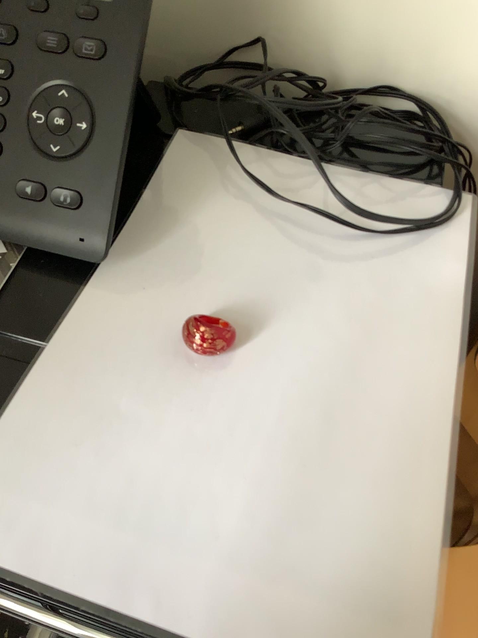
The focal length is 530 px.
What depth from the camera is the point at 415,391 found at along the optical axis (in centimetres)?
27

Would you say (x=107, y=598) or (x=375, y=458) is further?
(x=375, y=458)

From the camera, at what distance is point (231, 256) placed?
0.32 m

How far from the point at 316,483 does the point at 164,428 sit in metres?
0.08

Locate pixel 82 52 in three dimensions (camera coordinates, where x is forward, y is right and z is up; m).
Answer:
(0.29, -0.08, 0.14)

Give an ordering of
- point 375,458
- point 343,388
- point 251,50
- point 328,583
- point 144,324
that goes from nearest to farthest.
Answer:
point 328,583 < point 375,458 < point 343,388 < point 144,324 < point 251,50

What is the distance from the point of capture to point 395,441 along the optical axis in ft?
0.83

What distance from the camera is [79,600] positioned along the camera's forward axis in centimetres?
22

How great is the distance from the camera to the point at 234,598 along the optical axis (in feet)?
0.71

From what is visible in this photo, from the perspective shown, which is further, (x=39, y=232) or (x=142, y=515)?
(x=39, y=232)

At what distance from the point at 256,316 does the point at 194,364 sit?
5 cm

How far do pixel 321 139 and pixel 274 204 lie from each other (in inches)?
2.7

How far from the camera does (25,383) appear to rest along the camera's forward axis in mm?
275

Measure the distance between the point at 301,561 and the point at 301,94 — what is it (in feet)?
1.05

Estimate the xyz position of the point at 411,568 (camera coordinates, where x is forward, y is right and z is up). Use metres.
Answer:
(0.22, 0.07, -0.11)

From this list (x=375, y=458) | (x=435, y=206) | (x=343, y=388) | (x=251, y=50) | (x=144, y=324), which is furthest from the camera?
(x=251, y=50)

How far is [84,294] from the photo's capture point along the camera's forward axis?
31cm

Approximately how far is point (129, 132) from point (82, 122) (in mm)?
98

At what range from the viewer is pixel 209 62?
461 millimetres

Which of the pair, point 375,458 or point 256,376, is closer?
point 375,458

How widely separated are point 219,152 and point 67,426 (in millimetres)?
220

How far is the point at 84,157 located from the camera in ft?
0.97

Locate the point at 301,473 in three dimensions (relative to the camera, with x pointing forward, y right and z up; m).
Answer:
(0.25, 0.03, -0.07)
